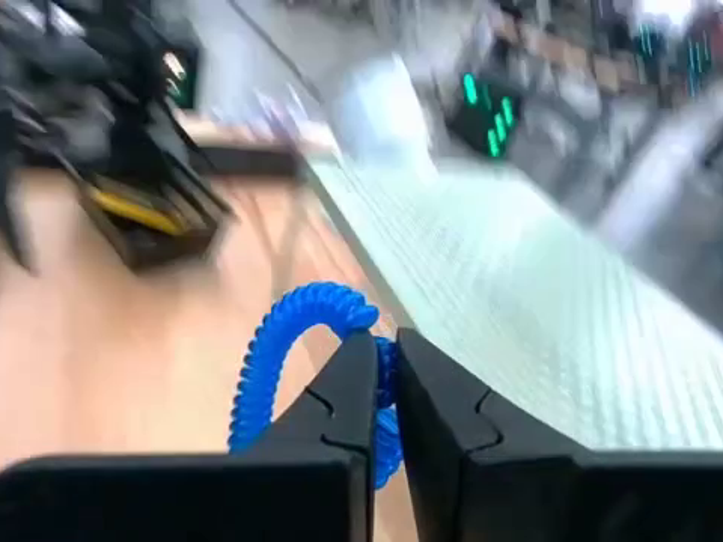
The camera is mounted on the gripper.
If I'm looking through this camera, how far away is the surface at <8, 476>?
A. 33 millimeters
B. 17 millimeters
A
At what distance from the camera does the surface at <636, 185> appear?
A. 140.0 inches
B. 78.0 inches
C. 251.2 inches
A
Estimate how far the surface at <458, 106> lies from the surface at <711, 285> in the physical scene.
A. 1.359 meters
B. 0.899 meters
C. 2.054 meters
C
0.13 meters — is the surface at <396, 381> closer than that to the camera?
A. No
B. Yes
B
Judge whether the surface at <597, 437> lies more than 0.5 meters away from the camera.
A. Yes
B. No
B
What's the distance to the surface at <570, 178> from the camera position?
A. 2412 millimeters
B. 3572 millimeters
B
